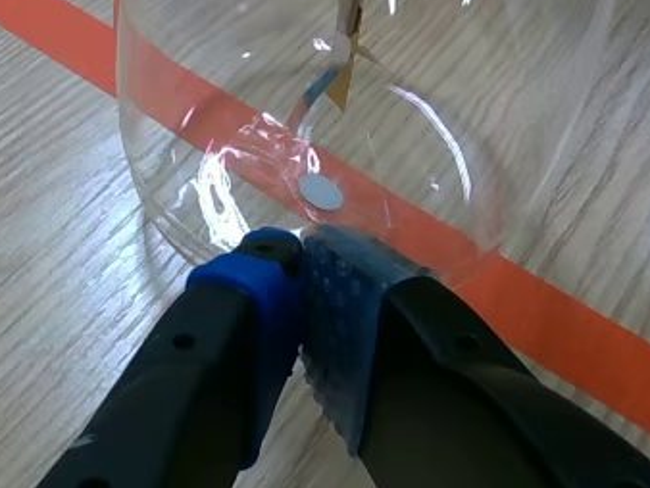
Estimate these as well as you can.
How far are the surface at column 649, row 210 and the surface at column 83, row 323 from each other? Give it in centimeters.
14.1 centimeters

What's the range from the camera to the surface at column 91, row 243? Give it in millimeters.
It's about 173 millimeters away.

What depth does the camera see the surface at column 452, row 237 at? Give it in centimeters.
About 18.7 centimeters from the camera.

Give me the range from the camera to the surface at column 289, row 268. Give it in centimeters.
14.2 centimeters.

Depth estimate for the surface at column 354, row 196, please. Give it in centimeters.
It's roughly 22.0 centimeters from the lens.

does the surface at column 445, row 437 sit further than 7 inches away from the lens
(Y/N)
N.

